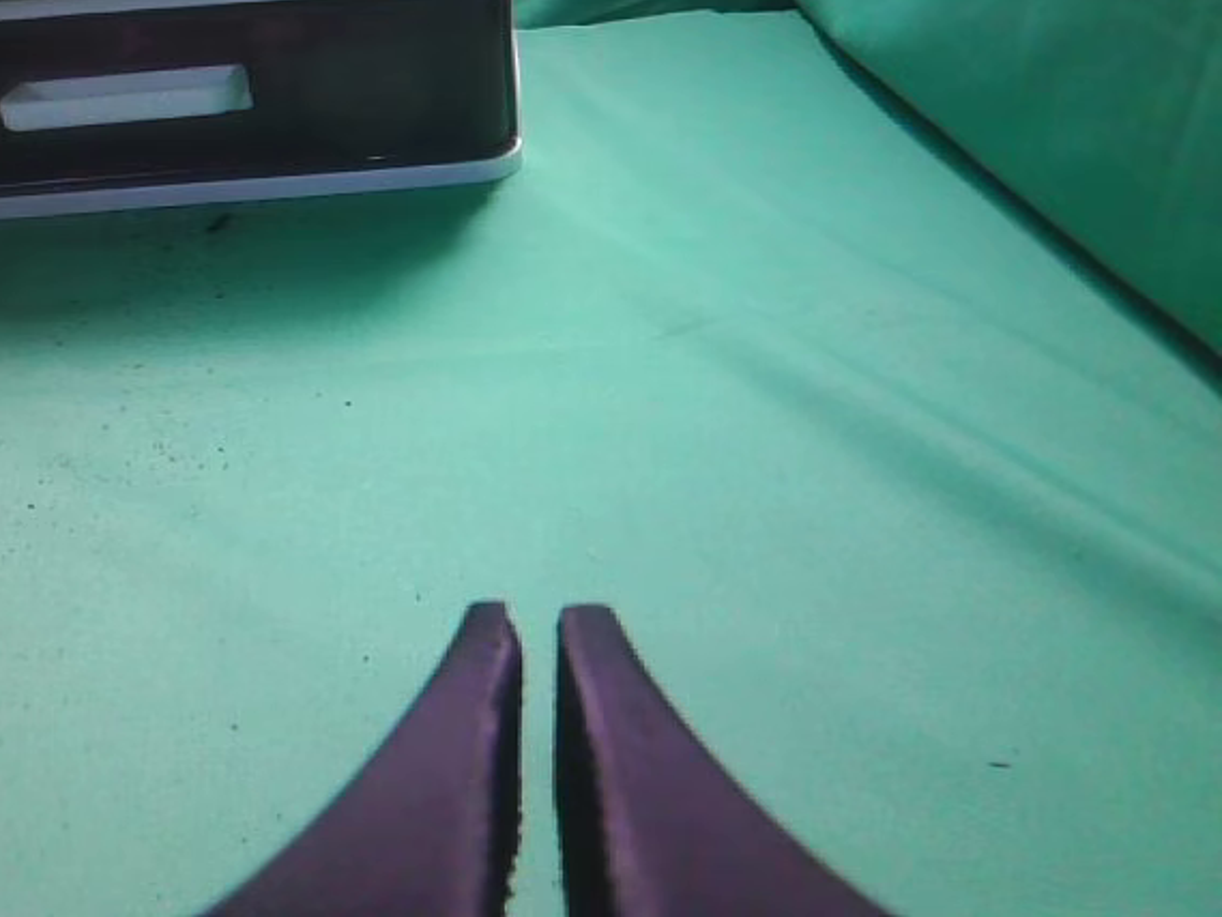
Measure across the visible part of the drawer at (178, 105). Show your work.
True size ≈ 7.7 cm
Endpoints: (171, 11), (185, 180)
Apparent size = √((185 − 171)² + (180 − 11)²) = 170 px
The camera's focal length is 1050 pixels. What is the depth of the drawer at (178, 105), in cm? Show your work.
Depth = focal length × true size / apparent size = 1050 × 7.7 / 170 = 47.6 cm
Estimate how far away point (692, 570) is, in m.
0.308
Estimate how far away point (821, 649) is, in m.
0.284
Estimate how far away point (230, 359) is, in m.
0.401
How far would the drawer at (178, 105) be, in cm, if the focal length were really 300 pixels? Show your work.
Depth = focal length × true size / apparent size = 300 × 7.7 / 170 = 13.6 cm
